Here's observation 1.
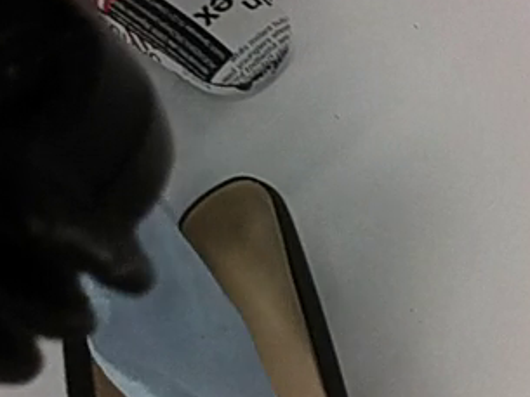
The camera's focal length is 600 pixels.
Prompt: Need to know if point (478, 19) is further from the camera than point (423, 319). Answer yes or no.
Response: yes

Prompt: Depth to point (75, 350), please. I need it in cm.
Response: 18.4 cm

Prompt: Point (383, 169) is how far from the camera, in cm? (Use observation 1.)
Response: 30.0 cm

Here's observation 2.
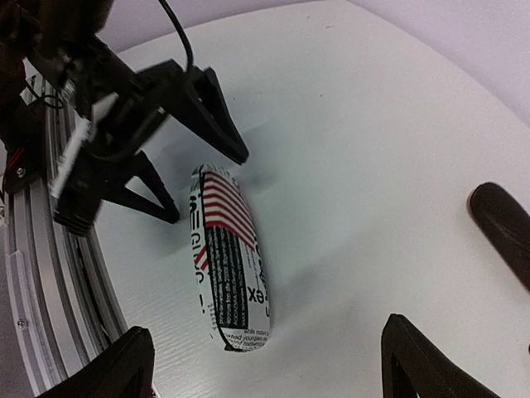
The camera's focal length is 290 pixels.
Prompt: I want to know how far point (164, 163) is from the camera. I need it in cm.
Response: 31.5 cm

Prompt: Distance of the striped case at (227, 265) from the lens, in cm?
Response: 19.2 cm

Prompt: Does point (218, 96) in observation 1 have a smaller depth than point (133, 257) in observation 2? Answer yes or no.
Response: no

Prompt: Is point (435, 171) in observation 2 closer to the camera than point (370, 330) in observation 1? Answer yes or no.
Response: no

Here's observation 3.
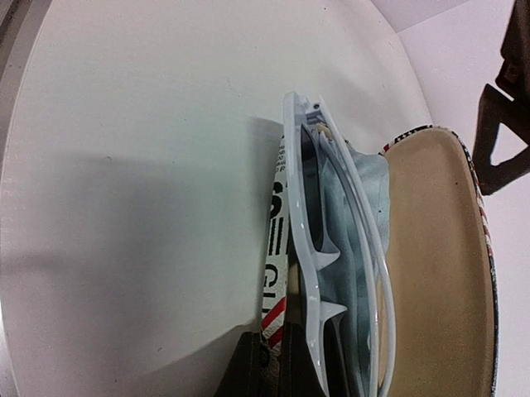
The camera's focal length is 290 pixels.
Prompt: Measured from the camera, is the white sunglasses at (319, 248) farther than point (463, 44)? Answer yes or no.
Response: no

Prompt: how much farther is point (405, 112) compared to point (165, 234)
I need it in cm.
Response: 27.5 cm

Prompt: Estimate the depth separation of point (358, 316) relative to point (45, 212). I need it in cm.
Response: 3.2 cm

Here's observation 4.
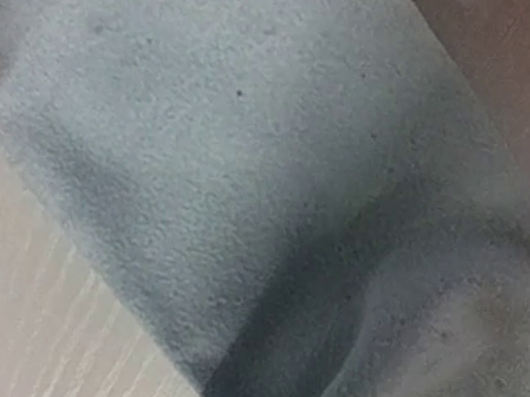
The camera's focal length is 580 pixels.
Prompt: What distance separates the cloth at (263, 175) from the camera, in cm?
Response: 8.7 cm

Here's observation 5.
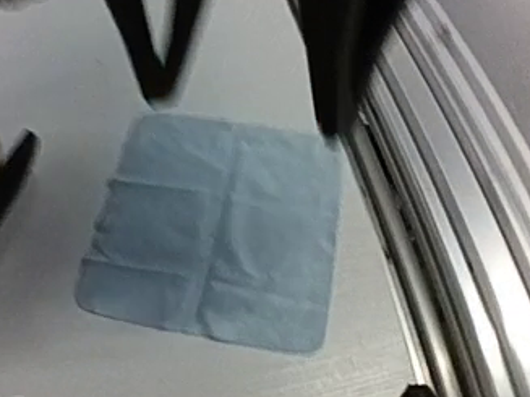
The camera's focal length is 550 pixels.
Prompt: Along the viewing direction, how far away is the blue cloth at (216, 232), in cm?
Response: 31.1 cm

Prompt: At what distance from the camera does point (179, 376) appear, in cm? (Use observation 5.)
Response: 26.7 cm

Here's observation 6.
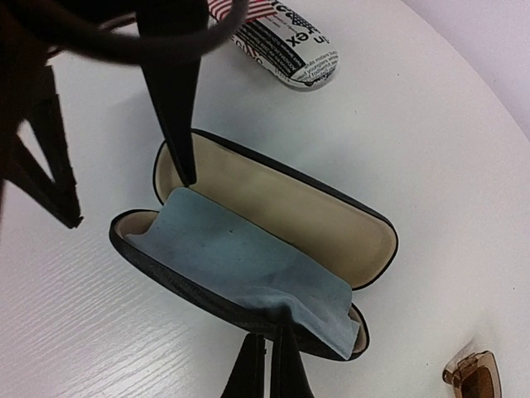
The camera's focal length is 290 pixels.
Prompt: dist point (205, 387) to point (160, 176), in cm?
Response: 13.9 cm

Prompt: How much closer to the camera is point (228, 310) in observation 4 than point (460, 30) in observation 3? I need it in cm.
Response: 42.4 cm

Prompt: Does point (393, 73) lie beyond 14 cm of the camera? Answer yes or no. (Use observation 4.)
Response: no

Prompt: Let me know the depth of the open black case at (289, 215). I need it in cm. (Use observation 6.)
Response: 17.5 cm

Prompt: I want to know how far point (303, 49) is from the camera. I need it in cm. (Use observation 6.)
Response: 21.8 cm

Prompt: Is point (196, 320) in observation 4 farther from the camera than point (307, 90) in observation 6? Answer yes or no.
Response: no

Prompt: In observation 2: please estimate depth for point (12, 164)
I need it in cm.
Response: 29.4 cm

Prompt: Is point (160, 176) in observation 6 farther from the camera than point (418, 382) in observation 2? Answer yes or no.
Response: yes

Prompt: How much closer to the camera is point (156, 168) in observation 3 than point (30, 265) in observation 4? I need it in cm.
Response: 2.1 cm

